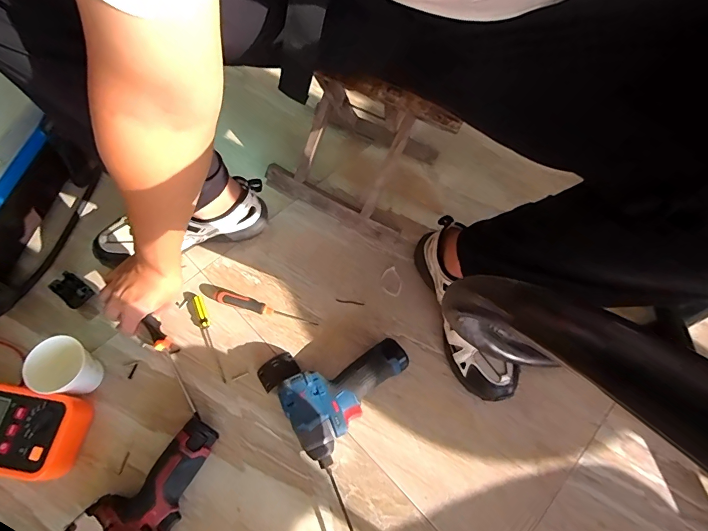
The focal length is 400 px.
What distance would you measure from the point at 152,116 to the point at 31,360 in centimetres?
39.7

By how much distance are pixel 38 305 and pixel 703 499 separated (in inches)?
41.25

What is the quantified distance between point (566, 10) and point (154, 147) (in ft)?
1.165

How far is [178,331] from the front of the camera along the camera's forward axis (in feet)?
1.957

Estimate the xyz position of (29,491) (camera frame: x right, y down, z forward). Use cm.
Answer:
(-43.0, 30.0, 49.0)

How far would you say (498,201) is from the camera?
82.0cm

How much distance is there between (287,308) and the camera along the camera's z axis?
638mm

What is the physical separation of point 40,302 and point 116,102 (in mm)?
515

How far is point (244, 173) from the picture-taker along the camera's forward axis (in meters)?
0.735

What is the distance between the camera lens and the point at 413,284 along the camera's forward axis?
0.690m

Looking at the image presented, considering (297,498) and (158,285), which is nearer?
(158,285)

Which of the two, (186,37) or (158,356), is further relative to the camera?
(158,356)

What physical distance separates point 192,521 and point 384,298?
417 millimetres

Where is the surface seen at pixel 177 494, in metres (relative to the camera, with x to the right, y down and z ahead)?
(-0.224, 0.289, 0.482)

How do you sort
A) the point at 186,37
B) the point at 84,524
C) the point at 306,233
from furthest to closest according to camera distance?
the point at 306,233 > the point at 84,524 > the point at 186,37

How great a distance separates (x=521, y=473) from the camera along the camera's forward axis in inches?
22.91

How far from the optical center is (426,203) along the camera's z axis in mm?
770

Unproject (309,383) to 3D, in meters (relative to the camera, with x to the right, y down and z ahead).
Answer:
(-0.063, 0.163, 0.542)

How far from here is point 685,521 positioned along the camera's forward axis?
604mm

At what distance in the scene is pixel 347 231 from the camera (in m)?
0.723

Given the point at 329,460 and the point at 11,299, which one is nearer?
the point at 329,460

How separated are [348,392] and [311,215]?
327mm

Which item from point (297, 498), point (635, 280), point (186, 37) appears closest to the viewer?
point (186, 37)
